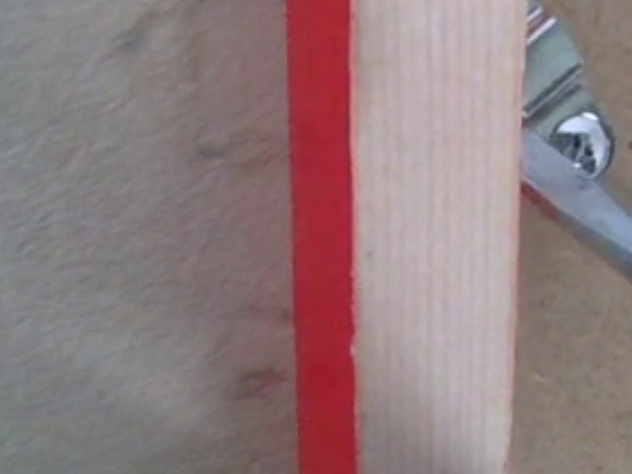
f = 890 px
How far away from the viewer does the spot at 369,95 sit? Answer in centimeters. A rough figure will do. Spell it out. Seven centimetres.
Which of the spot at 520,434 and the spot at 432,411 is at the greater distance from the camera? The spot at 520,434.
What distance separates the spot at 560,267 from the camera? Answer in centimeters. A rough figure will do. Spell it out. Nine centimetres.
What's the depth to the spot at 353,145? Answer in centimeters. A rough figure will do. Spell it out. Seven centimetres.
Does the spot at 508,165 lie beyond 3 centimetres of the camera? Yes.
